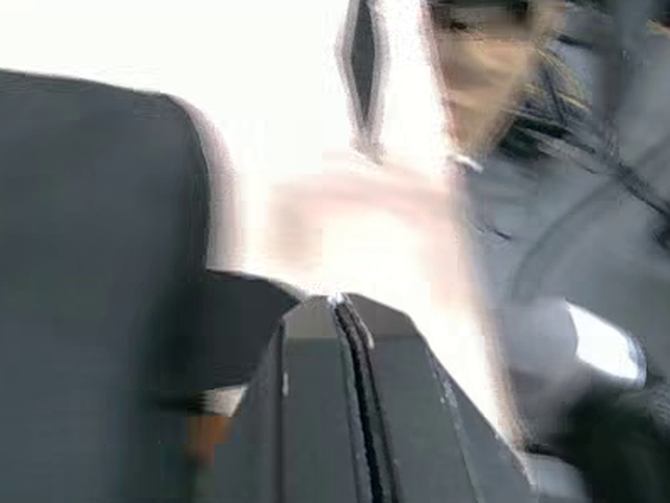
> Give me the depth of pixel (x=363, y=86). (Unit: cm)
Roughly 28.0 centimeters.
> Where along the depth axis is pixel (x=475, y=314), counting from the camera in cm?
Roughly 27.1 centimeters.
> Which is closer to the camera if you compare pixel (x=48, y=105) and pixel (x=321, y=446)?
Pixel (x=321, y=446).
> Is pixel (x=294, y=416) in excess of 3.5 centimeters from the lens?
Yep.
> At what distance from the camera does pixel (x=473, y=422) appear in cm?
Roughly 7.0 centimeters.
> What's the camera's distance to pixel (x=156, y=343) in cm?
Roughly 17.3 centimeters.
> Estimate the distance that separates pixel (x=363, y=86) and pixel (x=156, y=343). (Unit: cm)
Roughly 15.3 centimeters.
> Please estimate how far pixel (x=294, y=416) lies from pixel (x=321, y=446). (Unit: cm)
Roughly 0.5 centimeters.
